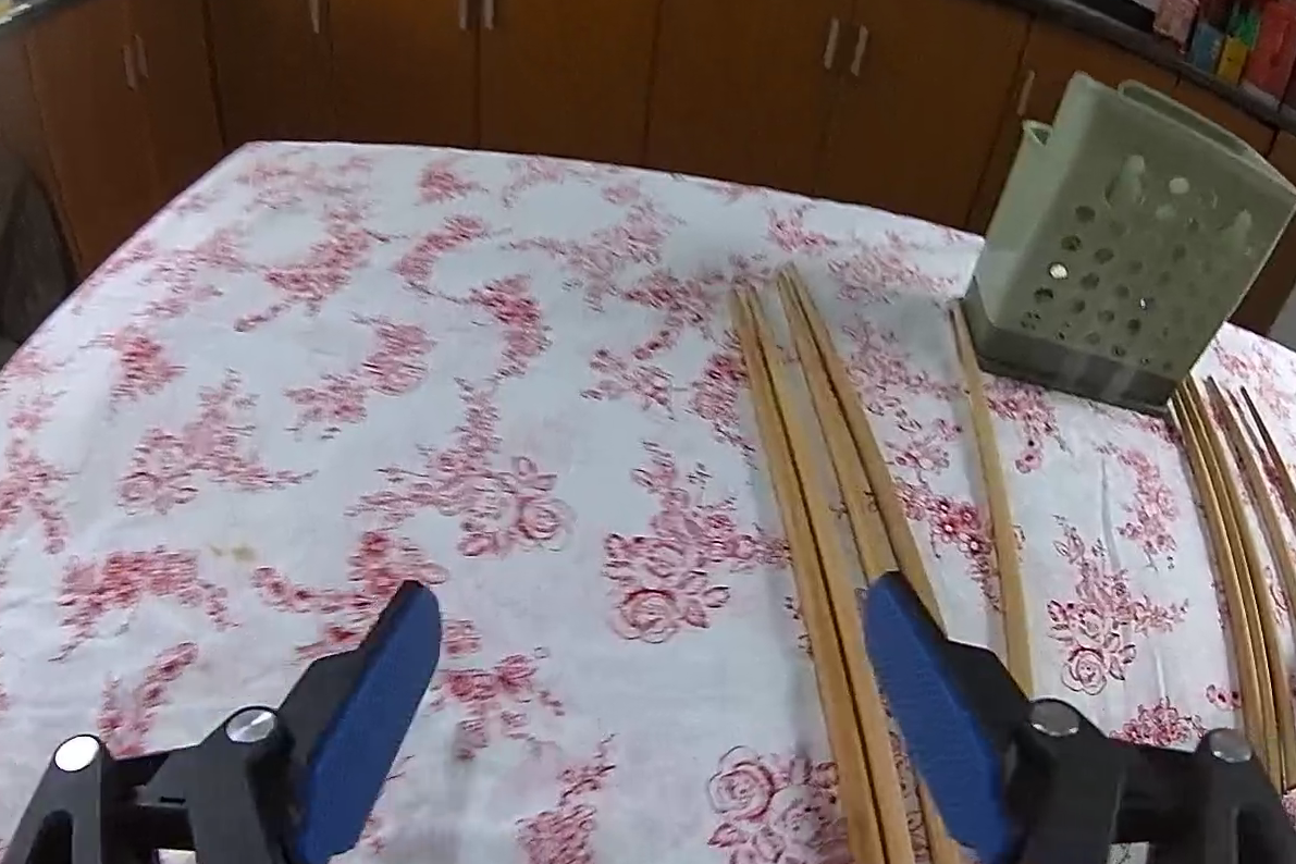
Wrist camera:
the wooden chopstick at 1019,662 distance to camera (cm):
17.3
